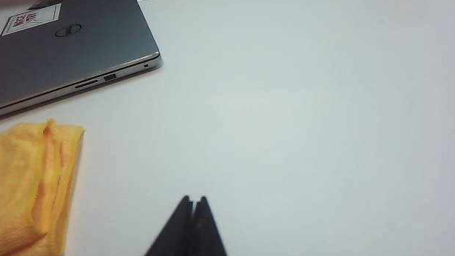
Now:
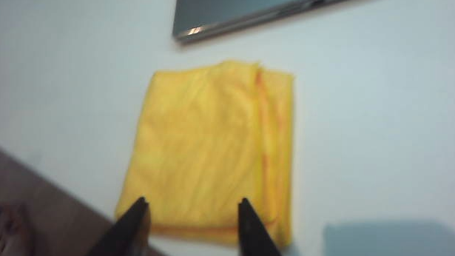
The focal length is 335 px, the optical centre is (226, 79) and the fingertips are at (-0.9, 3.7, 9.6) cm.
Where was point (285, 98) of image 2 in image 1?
[72, 140]
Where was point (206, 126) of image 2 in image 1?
out of view
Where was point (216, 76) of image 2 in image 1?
[4, 135]
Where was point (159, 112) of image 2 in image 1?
out of view
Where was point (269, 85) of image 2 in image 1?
[57, 133]
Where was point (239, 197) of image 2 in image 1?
[8, 221]
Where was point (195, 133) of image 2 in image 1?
out of view
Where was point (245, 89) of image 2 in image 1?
[32, 140]
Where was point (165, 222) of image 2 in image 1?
out of view
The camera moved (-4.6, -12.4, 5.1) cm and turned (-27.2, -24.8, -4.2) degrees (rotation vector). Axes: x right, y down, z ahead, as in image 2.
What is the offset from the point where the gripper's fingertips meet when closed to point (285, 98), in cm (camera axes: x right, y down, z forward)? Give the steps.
Match in image 1: (72, 140)
Lens distortion: small
Corrected for the turn = (72, 140) rotated by (27.2, 24.8, 4.2) degrees = (229, -29)
Parallax in y = -29 - 98 = -127 px
Pixels from centre = -29 - 79 = -108 px
Depth = (focal length * move down - pixels from centre * move ahead) / parallax = (335 * (-12.4) - (-108) * 5.1) / (-127) = (-4154 - (-550.8)) / (-127) = -3603.2 / (-127) = 28.4 cm
Right of the camera = (x - centre x) * depth / focal length = (285 - 226) * 28.4 / 335 = 5.0 cm
Down from the camera = (y - centre y) * depth / focal length = (98 - 79) * 28.4 / 335 = 1.6 cm
Offset = (right, down, depth) - fingertips = (5.0, 1.6, 28.4) - (-0.9, 3.7, 9.6) = (5.9, -2.1, 18.8) cm
If I closed now, would that point be between the fingertips? no
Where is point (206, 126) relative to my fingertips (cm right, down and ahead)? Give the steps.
Match in image 1: out of view, so can't triangulate
Depth: about 30.2 cm
Right of the camera = (x - centre x) * depth / focal length = (206 - 226) * 30.2 / 335 = -1.8 cm
Down from the camera = (y - centre y) * depth / focal length = (126 - 79) * 30.2 / 335 = 4.2 cm
Offset = (right, down, depth) - fingertips = (-1.8, 4.2, 30.2) - (-0.9, 3.7, 9.6) = (-0.9, 0.5, 20.6) cm
If I closed now, would that point be between the fingertips? no
